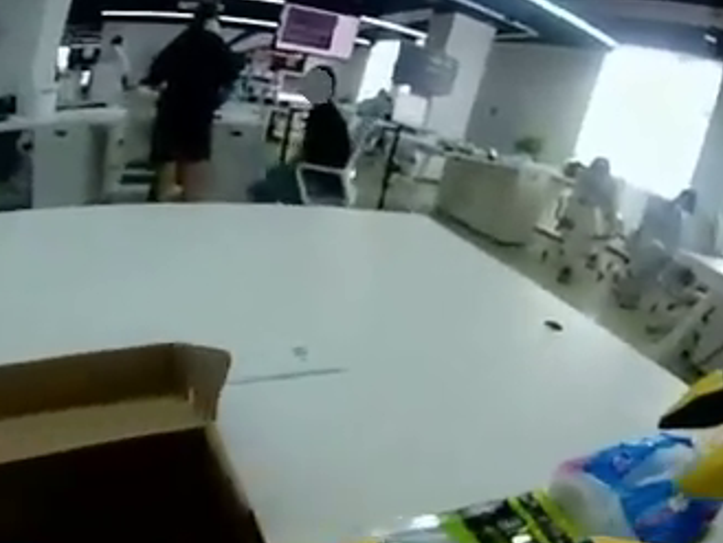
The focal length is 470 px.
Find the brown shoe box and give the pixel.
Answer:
[56, 462]

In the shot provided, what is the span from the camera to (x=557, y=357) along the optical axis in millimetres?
537

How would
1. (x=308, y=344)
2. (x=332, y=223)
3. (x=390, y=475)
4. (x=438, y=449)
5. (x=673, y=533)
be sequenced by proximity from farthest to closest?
(x=332, y=223), (x=308, y=344), (x=438, y=449), (x=390, y=475), (x=673, y=533)

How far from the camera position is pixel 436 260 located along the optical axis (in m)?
0.820

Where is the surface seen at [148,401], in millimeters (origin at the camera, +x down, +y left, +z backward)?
(93, 176, -334)

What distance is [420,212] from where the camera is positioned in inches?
174.76

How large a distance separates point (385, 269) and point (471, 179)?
143.68 inches

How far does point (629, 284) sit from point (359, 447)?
348.5cm

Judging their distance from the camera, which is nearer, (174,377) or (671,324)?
(174,377)

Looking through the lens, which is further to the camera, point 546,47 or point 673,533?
point 546,47

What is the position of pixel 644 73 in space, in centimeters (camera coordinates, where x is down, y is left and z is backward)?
(-238.5, -296.7, -418.0)

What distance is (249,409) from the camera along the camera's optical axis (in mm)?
368

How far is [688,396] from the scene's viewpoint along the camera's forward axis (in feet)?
0.662

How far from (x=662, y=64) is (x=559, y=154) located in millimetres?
1683

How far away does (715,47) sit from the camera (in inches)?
130.03

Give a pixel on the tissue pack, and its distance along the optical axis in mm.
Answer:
(649, 482), 255 mm

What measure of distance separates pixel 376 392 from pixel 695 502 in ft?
0.954

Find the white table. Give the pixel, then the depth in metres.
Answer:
(407, 289), 0.669 metres

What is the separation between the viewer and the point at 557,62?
5156mm

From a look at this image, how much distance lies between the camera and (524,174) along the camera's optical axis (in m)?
3.724
